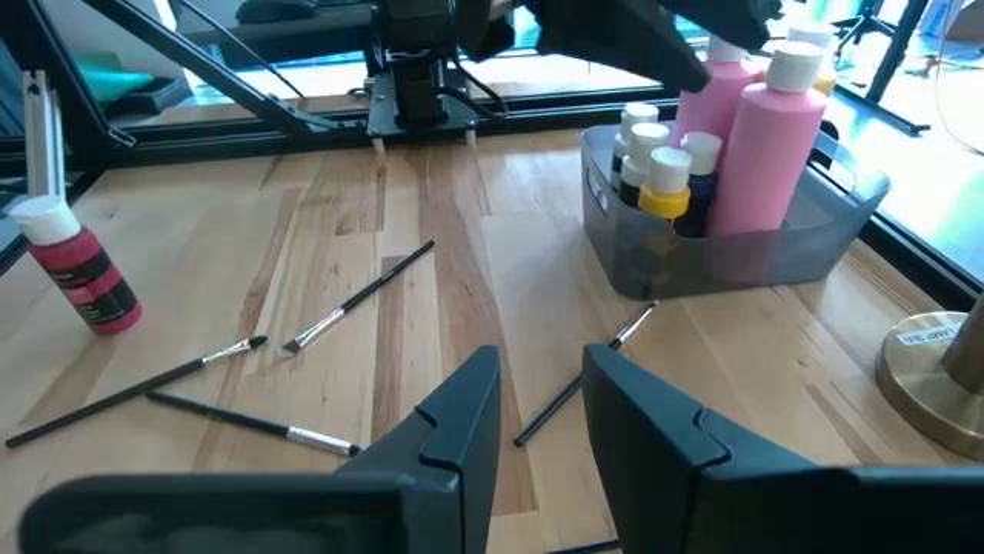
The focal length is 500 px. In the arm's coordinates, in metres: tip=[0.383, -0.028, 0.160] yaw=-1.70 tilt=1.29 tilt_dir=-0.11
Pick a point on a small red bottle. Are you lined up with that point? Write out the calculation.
Small red bottle: at (80, 265)
Spot straight below the gripper: below the picture
Error right in the picture ≈ -0.291 m
Error up in the picture ≈ 0.184 m
Picture right, in the arm's axes = (cos(yaw), sin(yaw)) = (cos(-1.70), sin(-1.70)) = (-0.129, -0.992)
Picture up, in the arm's axes = (-sin(yaw), cos(yaw)) = (0.992, -0.129)
Move = error right × picture right + error up × picture up = -0.291 × (-0.129, -0.992) + 0.184 × (0.992, -0.129) = (0.220, 0.265) m
Goal = tip + move = (0.383, -0.028) + (0.220, 0.265) = (0.603, 0.237) m
Length of the move = √(0.220² + 0.265²) = 0.344 m
Lined up (within 0.02 m)? 0.344 ≥ 0.02, so no
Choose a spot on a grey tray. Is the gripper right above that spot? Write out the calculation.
Grey tray: at (723, 246)
Spot straight below the gripper: below the picture
Error right in the picture ≈ 0.134 m
Error up in the picture ≈ 0.208 m
Picture right, in the arm's axes = (cos(yaw), sin(yaw)) = (cos(-1.70), sin(-1.70)) = (-0.129, -0.992)
Picture up, in the arm's axes = (-sin(yaw), cos(yaw)) = (0.992, -0.129)
Move = error right × picture right + error up × picture up = 0.134 × (-0.129, -0.992) + 0.208 × (0.992, -0.129) = (0.189, -0.160) m
Goal = tip + move = (0.383, -0.028) + (0.189, -0.160) = (0.572, -0.188) m
Length of the move = √(0.189² + (-0.160)²) = 0.248 m
Lined up (within 0.02 m)? 0.248 ≥ 0.02, so no
